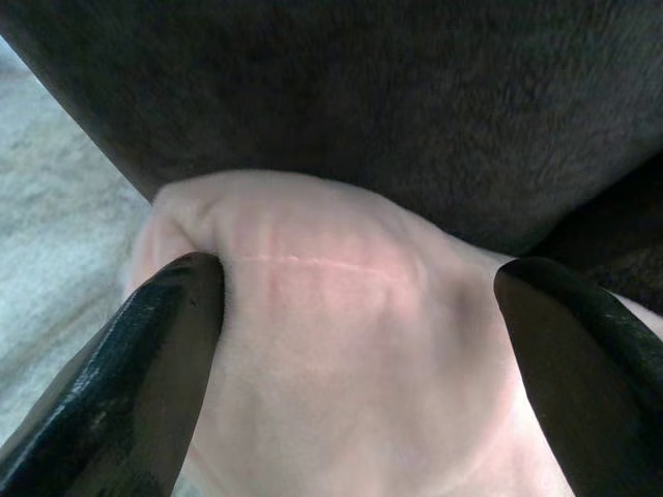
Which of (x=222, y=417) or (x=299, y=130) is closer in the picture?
(x=222, y=417)

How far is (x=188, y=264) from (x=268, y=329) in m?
0.022

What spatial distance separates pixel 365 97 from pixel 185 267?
63 mm

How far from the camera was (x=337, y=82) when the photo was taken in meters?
0.105

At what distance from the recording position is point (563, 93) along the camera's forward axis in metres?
0.105

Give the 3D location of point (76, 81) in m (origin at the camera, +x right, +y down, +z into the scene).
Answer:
(-0.074, -0.048, 0.119)

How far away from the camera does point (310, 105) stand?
0.111 m

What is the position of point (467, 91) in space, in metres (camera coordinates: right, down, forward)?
(0.034, -0.040, 0.106)

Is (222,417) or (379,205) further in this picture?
(379,205)

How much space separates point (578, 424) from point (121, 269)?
467 millimetres

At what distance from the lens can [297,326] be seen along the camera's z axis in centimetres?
9.0

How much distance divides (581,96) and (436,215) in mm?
64

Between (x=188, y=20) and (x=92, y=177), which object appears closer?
(x=188, y=20)

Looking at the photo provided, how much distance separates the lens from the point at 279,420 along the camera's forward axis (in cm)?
9.1

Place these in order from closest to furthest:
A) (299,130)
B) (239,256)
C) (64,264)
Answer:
(239,256) < (299,130) < (64,264)

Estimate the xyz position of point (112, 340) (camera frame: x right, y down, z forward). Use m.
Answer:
(-0.033, 0.014, 0.063)

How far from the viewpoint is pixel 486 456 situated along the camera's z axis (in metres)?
0.104

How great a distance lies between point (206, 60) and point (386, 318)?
0.253 ft

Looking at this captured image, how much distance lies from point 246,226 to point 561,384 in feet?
0.236

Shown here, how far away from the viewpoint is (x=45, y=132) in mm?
507

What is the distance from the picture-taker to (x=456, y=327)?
0.347 feet

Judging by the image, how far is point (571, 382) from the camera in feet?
0.242

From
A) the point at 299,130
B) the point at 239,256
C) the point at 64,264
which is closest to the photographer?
the point at 239,256
